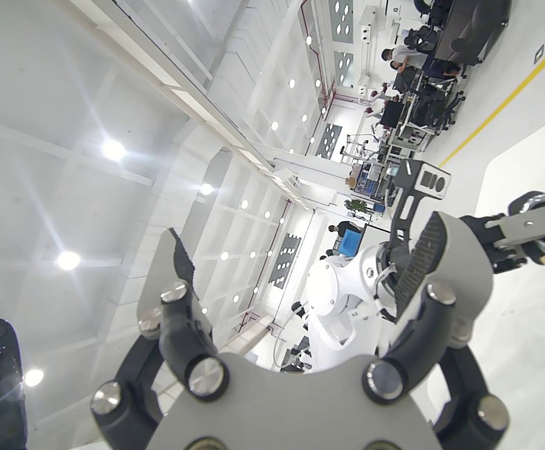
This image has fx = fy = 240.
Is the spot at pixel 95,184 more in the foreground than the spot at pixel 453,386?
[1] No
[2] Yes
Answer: [1] No
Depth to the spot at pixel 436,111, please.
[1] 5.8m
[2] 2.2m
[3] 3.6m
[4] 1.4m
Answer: [3] 3.6m
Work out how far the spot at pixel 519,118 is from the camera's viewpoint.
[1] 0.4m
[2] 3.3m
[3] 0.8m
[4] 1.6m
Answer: [4] 1.6m
